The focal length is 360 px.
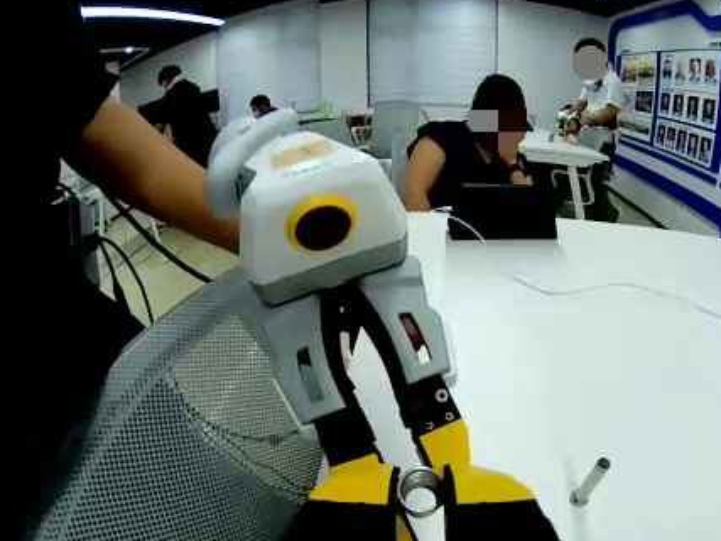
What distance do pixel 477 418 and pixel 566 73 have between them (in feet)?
16.154

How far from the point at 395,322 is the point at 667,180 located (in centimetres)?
372.9

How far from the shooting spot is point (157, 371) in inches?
8.95

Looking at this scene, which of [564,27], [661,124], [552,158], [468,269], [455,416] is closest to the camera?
[455,416]

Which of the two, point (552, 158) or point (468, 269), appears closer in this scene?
point (468, 269)

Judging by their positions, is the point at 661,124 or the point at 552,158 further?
the point at 661,124

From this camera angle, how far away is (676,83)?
76.00 inches

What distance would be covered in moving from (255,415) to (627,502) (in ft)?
1.112

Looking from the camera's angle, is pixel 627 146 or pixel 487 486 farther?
pixel 627 146

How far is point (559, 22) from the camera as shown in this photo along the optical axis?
325.2cm

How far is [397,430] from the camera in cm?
30.5

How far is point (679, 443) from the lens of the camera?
210 millimetres

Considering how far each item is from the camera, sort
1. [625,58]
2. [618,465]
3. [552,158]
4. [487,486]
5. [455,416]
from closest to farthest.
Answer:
[487,486]
[455,416]
[618,465]
[552,158]
[625,58]

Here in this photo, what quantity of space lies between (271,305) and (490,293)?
1.313 ft

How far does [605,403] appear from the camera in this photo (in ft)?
0.931

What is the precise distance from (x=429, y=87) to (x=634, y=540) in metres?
4.789

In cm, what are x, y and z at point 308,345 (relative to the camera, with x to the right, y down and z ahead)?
(-2.5, 3.4, 16.0)

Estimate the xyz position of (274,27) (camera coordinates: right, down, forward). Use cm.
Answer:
(-137.3, -339.8, 407.1)

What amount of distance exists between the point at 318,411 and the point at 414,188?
1020mm

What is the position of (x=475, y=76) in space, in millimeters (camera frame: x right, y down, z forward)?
(1354, -2531, 3920)

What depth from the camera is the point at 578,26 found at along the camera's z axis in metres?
3.184

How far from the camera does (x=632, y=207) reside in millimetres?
3157

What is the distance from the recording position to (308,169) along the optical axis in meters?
0.128
